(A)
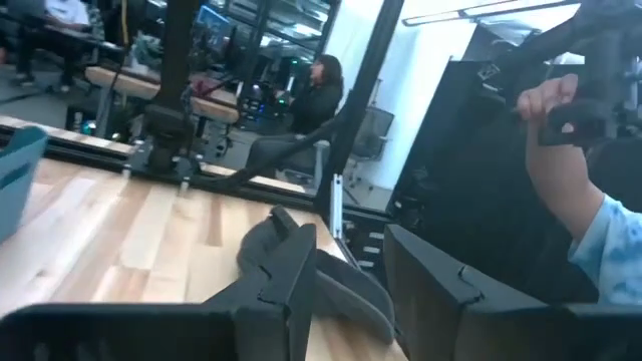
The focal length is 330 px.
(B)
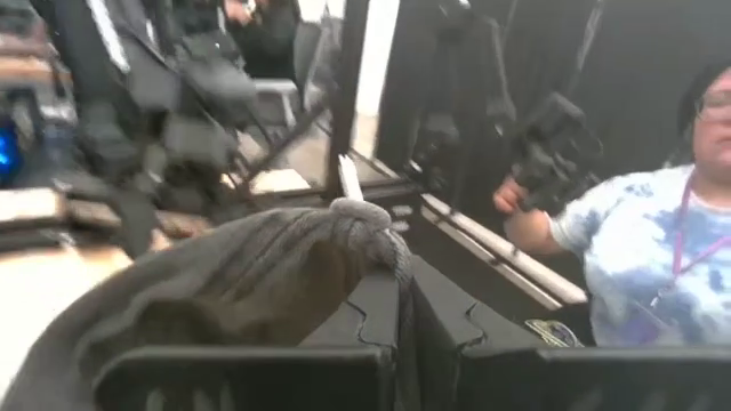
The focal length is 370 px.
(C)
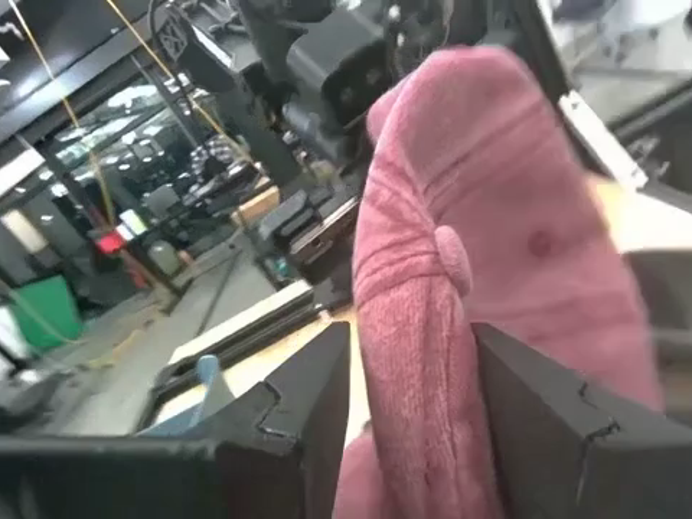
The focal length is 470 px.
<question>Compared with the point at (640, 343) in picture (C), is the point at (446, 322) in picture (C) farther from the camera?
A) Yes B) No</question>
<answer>B</answer>
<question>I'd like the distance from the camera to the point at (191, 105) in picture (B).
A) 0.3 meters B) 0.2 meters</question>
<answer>A</answer>
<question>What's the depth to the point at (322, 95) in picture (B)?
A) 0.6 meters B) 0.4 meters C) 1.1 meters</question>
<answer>A</answer>
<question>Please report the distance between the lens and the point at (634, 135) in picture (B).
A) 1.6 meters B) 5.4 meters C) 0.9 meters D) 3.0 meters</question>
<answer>A</answer>
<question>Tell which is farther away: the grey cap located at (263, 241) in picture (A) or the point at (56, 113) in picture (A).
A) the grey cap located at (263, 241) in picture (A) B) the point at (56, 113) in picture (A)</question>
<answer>B</answer>
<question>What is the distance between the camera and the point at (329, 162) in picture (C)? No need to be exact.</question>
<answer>0.3 meters</answer>
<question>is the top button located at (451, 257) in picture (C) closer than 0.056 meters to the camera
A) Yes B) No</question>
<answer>B</answer>
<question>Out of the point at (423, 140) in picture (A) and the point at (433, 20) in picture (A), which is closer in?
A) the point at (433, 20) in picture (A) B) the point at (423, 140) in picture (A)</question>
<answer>B</answer>
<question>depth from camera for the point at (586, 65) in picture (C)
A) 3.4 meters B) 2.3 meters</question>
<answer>A</answer>
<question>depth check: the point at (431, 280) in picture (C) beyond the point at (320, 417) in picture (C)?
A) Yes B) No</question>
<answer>A</answer>
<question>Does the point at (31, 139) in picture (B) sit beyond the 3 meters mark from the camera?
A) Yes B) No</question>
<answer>B</answer>
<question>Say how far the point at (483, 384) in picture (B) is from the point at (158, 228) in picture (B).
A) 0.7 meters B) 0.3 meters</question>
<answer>B</answer>
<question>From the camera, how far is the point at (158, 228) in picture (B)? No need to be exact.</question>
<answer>0.3 meters</answer>
